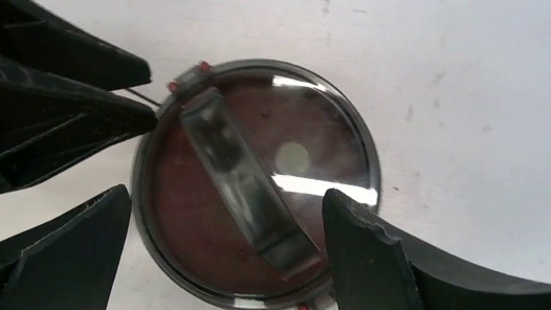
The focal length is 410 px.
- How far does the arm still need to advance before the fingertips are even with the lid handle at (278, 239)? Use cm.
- around 0.9 cm
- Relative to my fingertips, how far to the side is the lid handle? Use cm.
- right: 2.3 cm
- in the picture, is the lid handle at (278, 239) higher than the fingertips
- no
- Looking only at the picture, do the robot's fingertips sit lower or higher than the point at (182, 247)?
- higher
